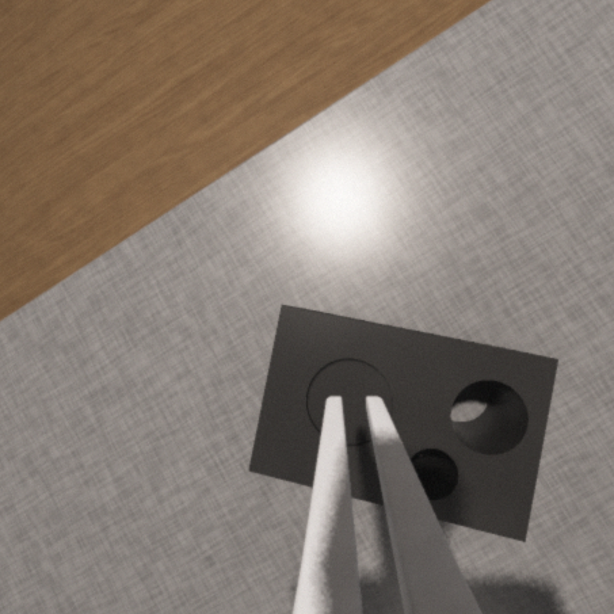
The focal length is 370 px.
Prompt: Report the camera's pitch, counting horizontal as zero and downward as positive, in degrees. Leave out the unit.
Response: 80

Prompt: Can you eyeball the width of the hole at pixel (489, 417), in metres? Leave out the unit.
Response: 0.032

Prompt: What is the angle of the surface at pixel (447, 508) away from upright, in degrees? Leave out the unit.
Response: 90

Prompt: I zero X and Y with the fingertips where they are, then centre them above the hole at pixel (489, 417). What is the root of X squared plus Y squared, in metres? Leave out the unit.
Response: 0.060

